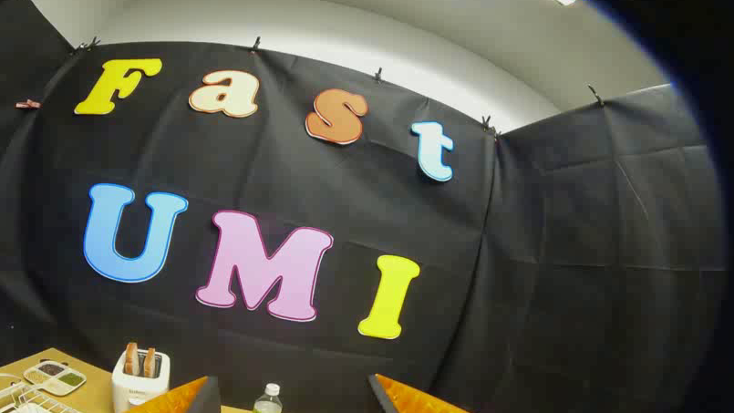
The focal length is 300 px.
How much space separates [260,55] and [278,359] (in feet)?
3.906

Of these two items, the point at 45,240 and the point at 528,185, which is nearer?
the point at 45,240

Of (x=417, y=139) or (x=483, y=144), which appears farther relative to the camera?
(x=483, y=144)

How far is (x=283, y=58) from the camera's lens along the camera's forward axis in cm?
94.4

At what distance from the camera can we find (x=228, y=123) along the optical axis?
0.827 metres

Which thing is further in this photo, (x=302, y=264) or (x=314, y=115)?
(x=314, y=115)

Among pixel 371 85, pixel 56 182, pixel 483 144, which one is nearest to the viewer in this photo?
pixel 56 182

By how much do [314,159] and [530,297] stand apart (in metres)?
0.888

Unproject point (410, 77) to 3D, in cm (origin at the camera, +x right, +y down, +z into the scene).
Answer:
(22.0, -64.9, 119.3)

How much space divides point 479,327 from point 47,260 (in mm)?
1519

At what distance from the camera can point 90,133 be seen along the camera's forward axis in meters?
0.643

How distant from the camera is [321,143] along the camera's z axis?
0.925 metres

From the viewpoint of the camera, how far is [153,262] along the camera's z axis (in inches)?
25.99

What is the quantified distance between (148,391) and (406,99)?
4.250 feet

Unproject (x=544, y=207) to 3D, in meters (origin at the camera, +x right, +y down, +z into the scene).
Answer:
(0.680, -0.034, 0.991)

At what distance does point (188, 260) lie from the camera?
0.701 metres

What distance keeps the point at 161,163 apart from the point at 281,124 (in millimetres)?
391

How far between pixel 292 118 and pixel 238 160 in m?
0.240

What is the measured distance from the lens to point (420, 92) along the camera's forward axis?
3.891ft

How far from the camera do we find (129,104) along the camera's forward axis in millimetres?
714

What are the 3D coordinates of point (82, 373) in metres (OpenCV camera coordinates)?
(-0.757, 0.489, 0.396)

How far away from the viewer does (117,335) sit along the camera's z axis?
0.559m

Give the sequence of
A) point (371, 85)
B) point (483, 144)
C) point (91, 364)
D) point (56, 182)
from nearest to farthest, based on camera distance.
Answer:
point (91, 364), point (56, 182), point (371, 85), point (483, 144)
